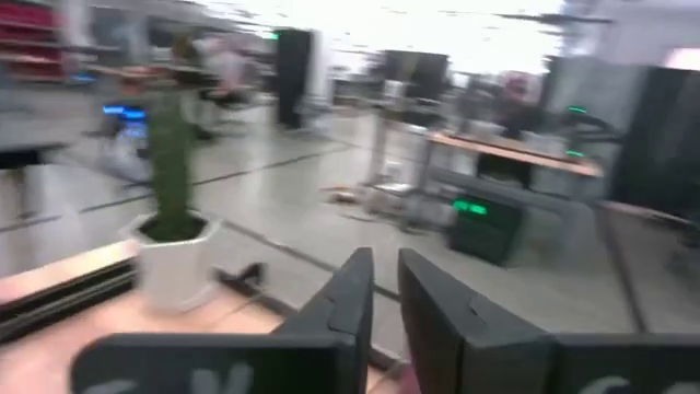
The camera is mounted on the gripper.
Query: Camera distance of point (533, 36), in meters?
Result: 3.583
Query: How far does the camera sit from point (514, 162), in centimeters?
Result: 282.3
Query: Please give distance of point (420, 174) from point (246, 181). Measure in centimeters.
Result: 178.2
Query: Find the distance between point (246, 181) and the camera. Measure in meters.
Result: 3.715
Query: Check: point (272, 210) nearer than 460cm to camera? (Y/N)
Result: Y.
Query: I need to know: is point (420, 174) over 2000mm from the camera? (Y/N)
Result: Y.
